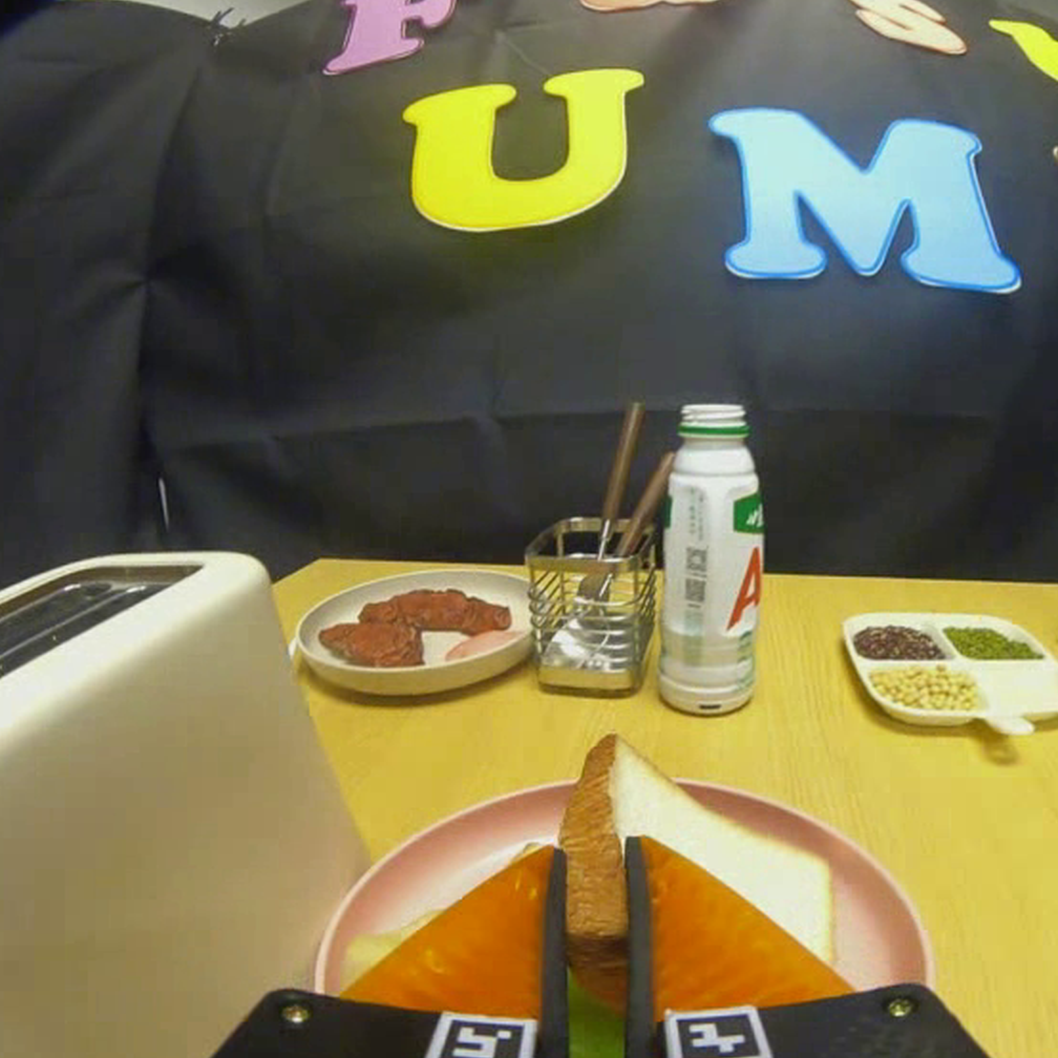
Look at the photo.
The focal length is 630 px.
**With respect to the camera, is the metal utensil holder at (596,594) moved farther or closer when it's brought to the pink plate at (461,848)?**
closer

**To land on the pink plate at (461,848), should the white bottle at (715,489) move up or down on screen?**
down

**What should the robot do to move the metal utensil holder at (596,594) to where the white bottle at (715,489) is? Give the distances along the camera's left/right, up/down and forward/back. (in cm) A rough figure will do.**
right: 6 cm, up: 6 cm and back: 7 cm

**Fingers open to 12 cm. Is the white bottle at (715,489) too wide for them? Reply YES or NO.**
NO

